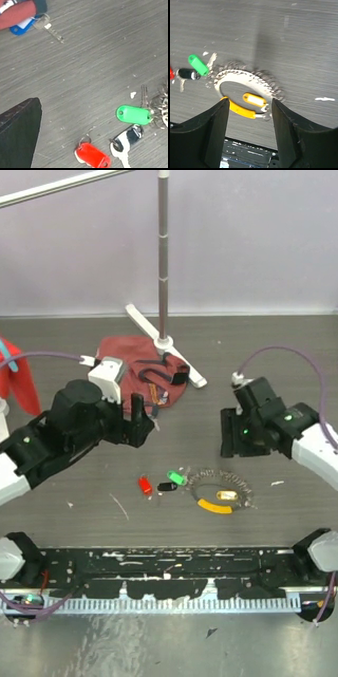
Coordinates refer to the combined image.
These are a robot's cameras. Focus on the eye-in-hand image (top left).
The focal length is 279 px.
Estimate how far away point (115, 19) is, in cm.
40.1
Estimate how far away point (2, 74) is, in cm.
34.8
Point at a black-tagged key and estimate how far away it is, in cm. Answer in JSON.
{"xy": [127, 141], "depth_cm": 37.0}
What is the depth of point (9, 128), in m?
0.104
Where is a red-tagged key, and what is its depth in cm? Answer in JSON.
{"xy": [91, 157], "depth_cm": 35.1}
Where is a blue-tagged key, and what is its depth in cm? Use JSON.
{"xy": [22, 28], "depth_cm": 36.0}
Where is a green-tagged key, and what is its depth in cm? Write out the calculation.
Pixel: (134, 114)
Endpoints: (115, 112), (152, 117)
Apparent span = sqrt((152 - 115)**2 + (117 - 112)**2) = 37 px
Physical span ~ 5.2 cm
Distance from the camera = focal length * physical span / apparent span = 279 * 5.2 / 37 = 39.2 cm
